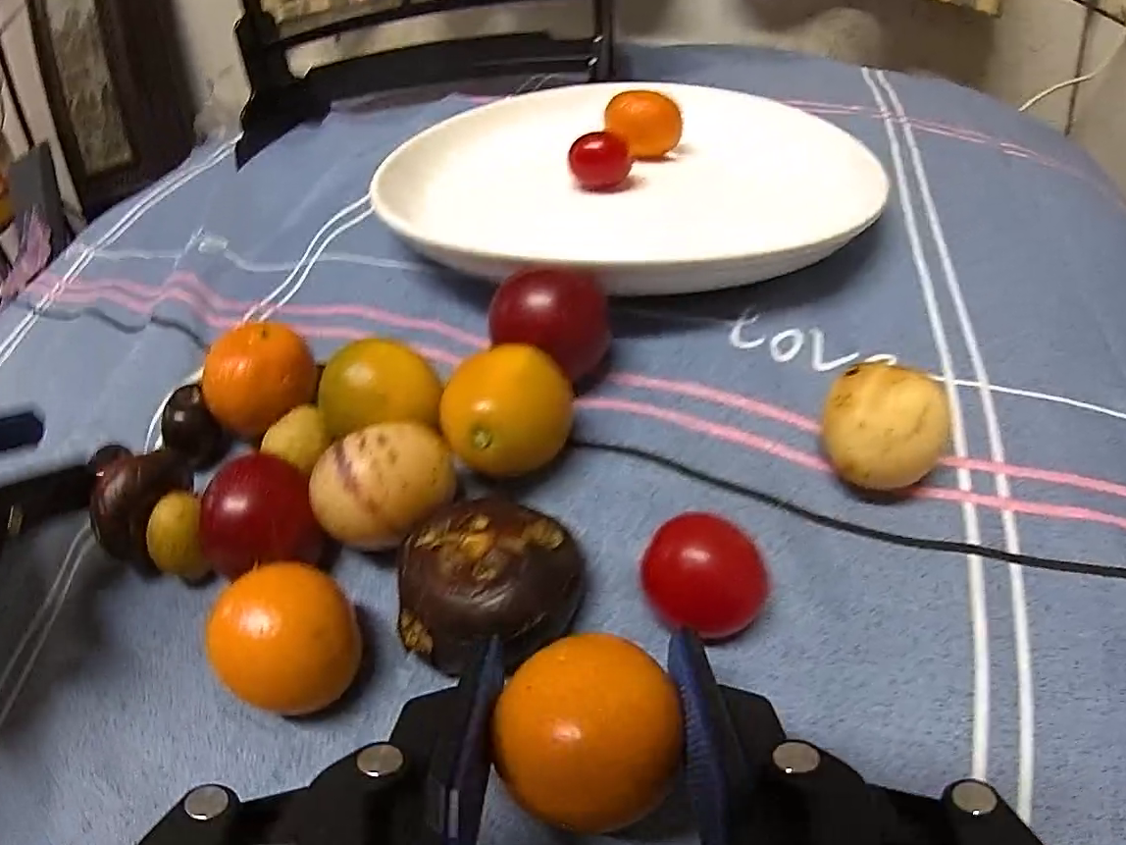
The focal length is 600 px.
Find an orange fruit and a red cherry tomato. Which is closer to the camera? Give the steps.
Orange fruit: pixel (585, 726), depth ≈ 8.8 cm
Red cherry tomato: pixel (704, 576), depth ≈ 13.1 cm
Compare the depths: 8.8 < 13.1
Closer: orange fruit
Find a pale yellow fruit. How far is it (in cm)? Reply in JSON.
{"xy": [884, 416], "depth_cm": 14.9}
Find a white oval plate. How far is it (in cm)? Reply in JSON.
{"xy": [764, 185], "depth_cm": 27.7}
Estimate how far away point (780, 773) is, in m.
0.07
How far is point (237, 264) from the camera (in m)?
0.29
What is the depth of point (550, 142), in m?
0.33
